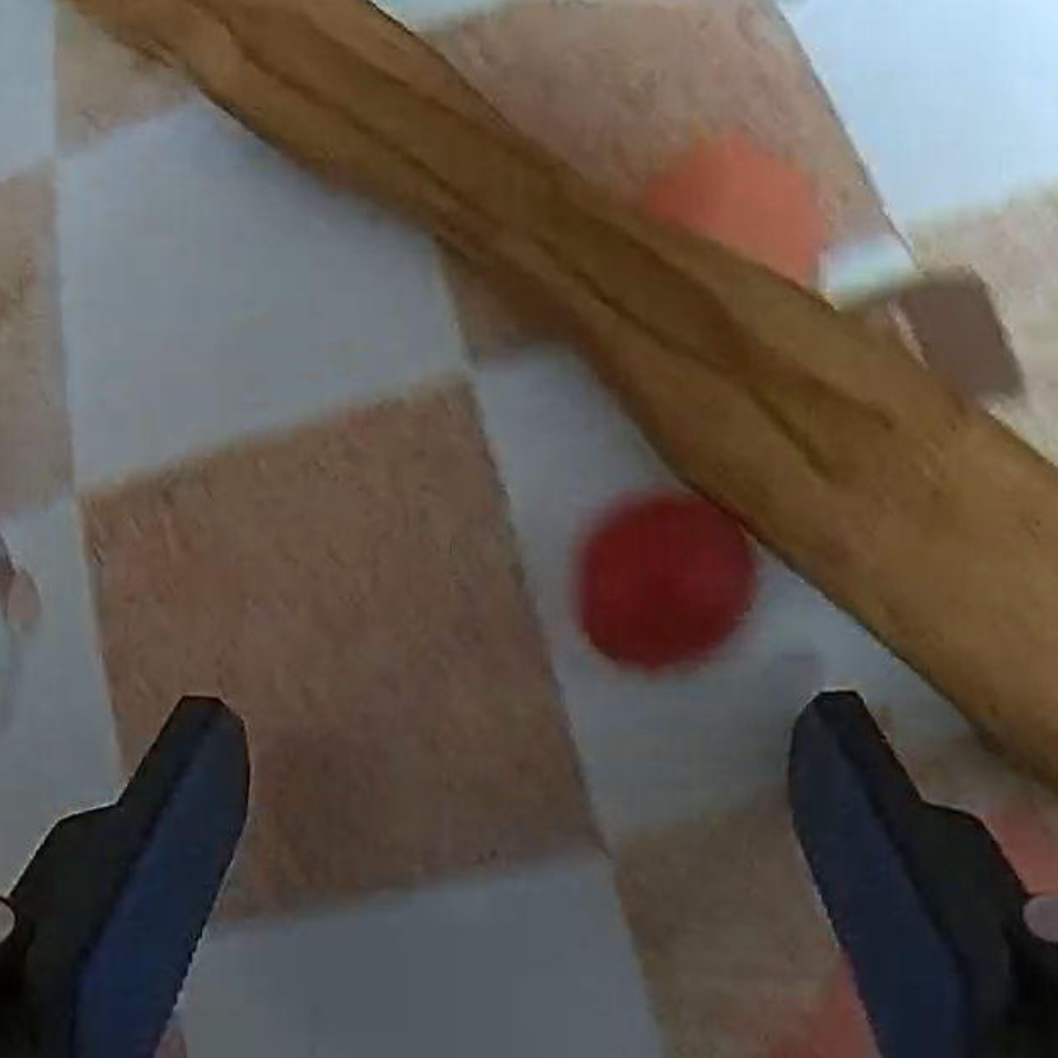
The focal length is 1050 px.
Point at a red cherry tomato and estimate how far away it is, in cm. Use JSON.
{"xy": [668, 568], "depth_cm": 13.2}
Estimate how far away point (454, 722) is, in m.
0.130
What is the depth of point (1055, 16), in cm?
14.6
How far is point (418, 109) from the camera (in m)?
0.146
